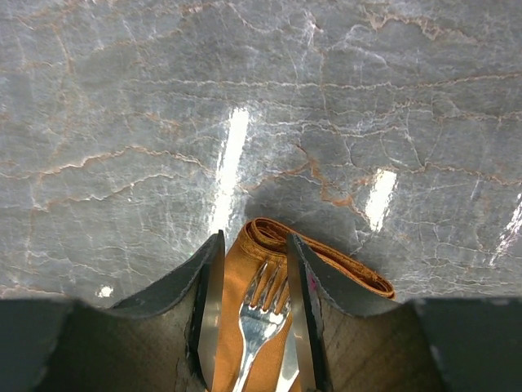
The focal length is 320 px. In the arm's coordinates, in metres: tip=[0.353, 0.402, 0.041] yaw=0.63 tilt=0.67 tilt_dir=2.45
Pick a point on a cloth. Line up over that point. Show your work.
Cloth: at (259, 242)
Where the gripper would land: (258, 235)
Gap right in the picture ~ 0.001 m
Gap up in the picture ~ -0.004 m
Picture right, in the arm's axes = (cos(yaw), sin(yaw)) = (cos(0.63), sin(0.63)) = (0.808, 0.589)
Picture up, in the arm's axes = (-sin(yaw), cos(yaw)) = (-0.589, 0.808)
Move = gap right * picture right + gap up * picture up = 0.001 * (0.808, 0.589) + (-0.004) * (-0.589, 0.808) = (0.003, -0.003) m
Target = tip + move = (0.353, 0.402) + (0.003, -0.003) = (0.356, 0.399) m
Length of the move = sqrt(0.003**2 + (-0.003)**2) = 0.004 m
Already lined up (within 0.02 m)? 0.004 < 0.02, so yes
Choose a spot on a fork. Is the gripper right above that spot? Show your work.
Fork: at (259, 324)
Where the gripper would land: (258, 235)
Gap right in the picture ~ 0.000 m
Gap up in the picture ~ -0.051 m
Picture right, in the arm's axes = (cos(yaw), sin(yaw)) = (cos(0.63), sin(0.63)) = (0.808, 0.589)
Picture up, in the arm's axes = (-sin(yaw), cos(yaw)) = (-0.589, 0.808)
Move = gap right * picture right + gap up * picture up = 0.000 * (0.808, 0.589) + (-0.051) * (-0.589, 0.808) = (0.030, -0.041) m
Target = tip + move = (0.353, 0.402) + (0.030, -0.041) = (0.383, 0.361) m
Length of the move = sqrt(0.030**2 + (-0.041)**2) = 0.051 m
Lined up (within 0.02 m)? 0.051 >= 0.02, so no
